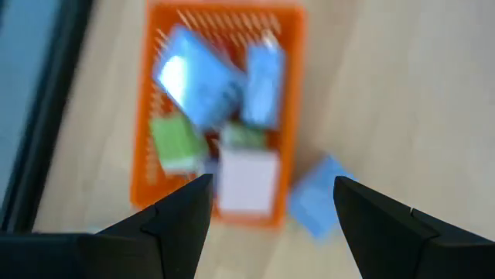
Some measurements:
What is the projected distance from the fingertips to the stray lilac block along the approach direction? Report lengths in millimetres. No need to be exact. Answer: 72
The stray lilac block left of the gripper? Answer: no
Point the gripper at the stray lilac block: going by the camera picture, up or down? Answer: down
